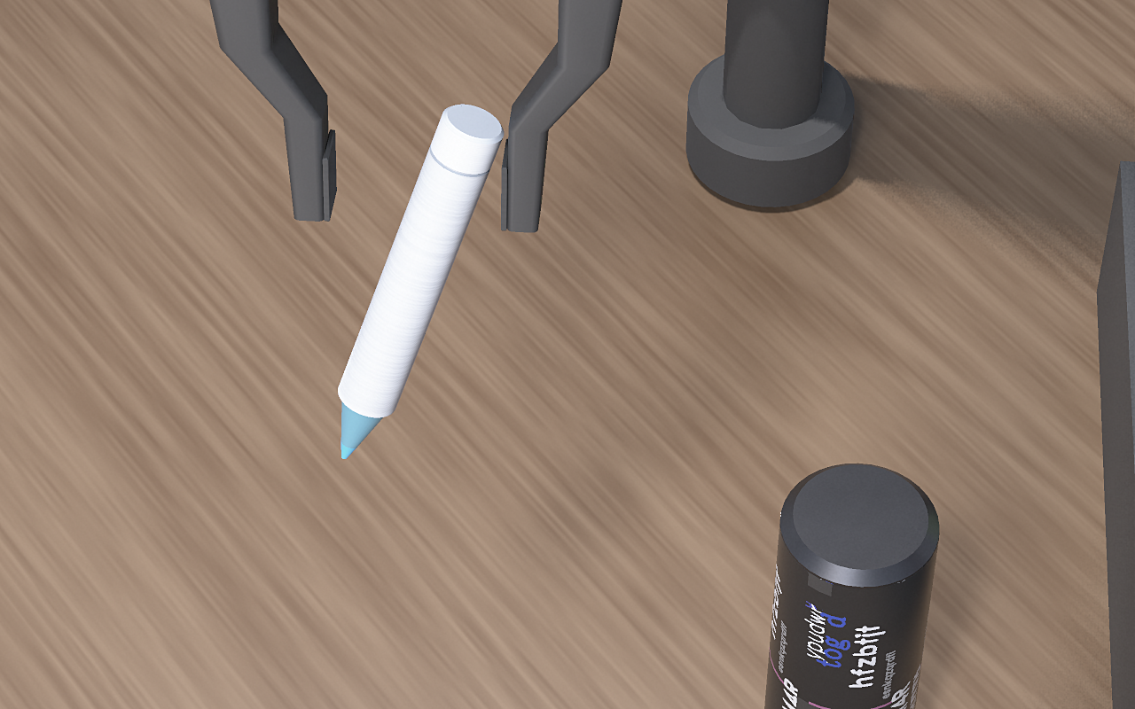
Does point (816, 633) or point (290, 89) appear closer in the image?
point (290, 89)

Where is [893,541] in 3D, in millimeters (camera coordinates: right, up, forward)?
(107, -62, 1089)

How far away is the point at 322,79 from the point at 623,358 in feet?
0.679

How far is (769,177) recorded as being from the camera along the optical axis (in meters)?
1.362

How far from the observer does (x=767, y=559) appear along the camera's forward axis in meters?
1.255

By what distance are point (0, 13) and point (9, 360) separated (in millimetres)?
207

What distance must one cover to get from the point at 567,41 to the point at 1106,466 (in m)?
0.528

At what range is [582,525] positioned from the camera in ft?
4.151

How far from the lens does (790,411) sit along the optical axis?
1.305 metres

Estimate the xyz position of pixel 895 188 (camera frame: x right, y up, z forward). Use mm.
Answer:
(138, 70, 1388)

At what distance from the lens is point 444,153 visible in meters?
0.830

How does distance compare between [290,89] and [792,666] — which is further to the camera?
[792,666]

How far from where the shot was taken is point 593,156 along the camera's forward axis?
4.593ft

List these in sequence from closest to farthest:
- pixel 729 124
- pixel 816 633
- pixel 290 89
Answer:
1. pixel 290 89
2. pixel 816 633
3. pixel 729 124

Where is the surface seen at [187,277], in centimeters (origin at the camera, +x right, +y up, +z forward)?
(-15.5, 3.1, 135.2)

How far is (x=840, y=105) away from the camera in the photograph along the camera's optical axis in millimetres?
1371

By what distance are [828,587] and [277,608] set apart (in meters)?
0.248

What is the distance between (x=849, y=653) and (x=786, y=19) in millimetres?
313

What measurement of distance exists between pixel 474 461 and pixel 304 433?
0.225 feet

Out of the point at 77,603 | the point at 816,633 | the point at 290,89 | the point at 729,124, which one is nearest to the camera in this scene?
the point at 290,89

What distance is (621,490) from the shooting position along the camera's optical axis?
127.7cm

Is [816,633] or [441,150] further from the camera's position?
[816,633]

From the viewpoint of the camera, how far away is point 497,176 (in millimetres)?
1392
